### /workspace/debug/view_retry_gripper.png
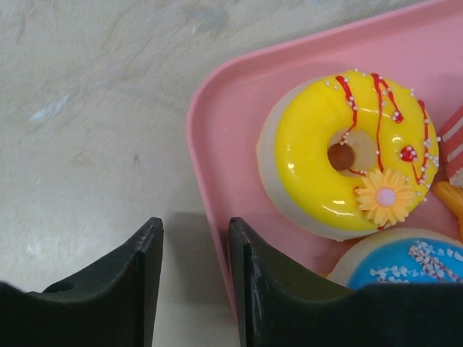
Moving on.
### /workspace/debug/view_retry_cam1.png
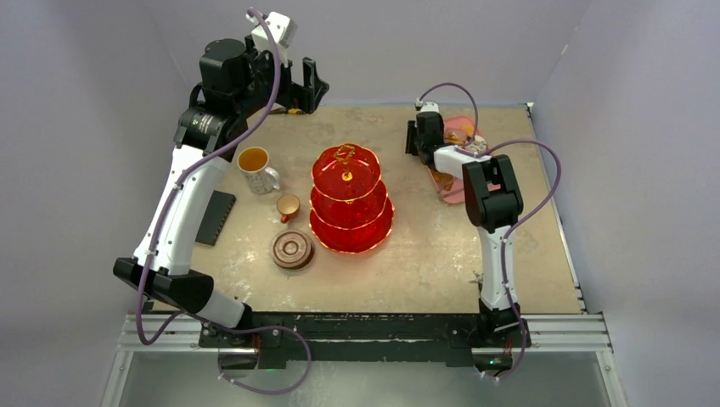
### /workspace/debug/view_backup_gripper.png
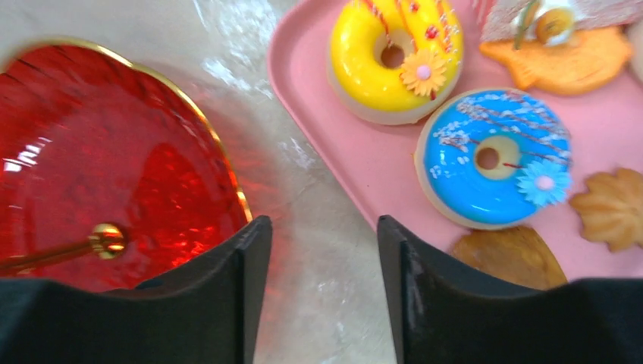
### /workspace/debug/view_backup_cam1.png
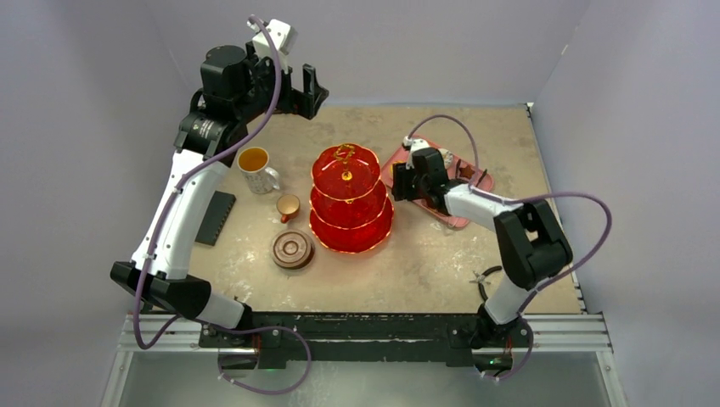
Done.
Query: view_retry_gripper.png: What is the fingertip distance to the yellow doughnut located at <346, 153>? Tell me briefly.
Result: 7.0 centimeters.
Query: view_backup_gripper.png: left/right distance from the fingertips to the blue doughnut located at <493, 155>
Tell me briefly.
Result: 8.3 centimeters to the right, approximately.
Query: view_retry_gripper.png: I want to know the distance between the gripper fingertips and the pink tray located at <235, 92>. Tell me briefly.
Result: The gap is 6.5 centimeters.
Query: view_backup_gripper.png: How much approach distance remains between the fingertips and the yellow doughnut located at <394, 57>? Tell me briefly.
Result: About 7.8 centimeters along the axis.
